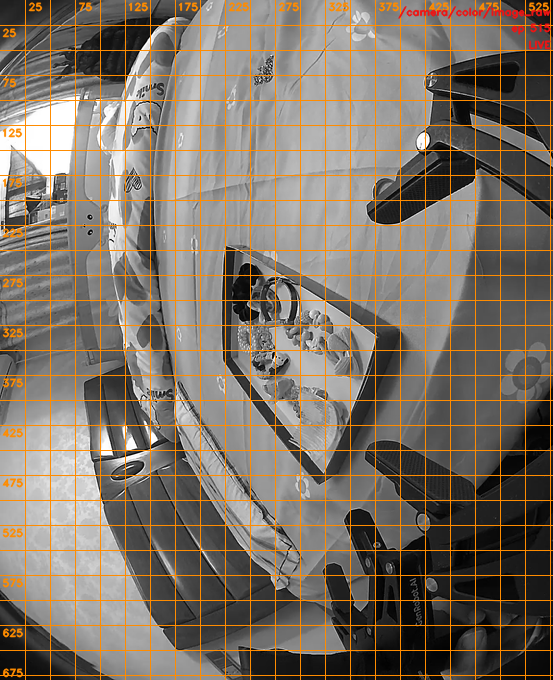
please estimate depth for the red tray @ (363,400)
21.2 centimetres
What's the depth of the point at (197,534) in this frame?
77.4 centimetres
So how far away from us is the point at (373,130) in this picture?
16.1 centimetres
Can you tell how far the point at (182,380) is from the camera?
92.0 centimetres
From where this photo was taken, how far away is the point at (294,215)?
27.0 centimetres
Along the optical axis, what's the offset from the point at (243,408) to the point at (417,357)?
-32.0 centimetres
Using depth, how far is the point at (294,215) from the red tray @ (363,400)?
20.6 centimetres
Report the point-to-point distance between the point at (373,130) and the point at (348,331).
18.4 centimetres
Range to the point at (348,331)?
23.5 centimetres
